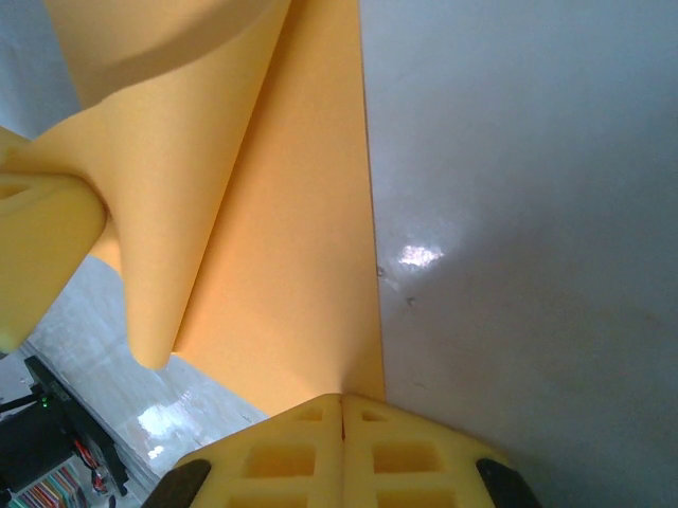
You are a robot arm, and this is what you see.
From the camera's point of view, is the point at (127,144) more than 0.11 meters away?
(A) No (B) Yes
A
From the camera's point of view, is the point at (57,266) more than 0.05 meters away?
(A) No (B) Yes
B
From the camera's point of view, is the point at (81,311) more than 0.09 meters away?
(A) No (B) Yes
B
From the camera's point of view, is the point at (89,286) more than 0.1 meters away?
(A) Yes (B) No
A
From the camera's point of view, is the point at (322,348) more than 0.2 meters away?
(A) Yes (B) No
B
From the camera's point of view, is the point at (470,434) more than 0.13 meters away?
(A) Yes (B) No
B
